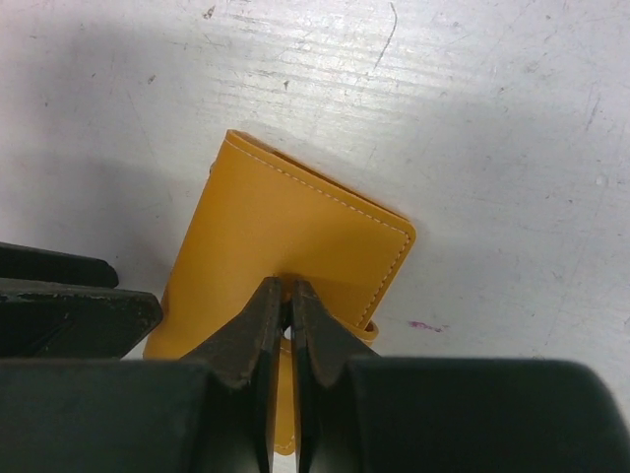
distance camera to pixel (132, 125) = 17.0 centimetres
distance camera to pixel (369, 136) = 15.2 centimetres
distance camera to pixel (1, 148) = 18.6 centimetres
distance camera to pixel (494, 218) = 15.0 centimetres
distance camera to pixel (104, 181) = 17.9 centimetres
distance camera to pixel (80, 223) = 18.7 centimetres
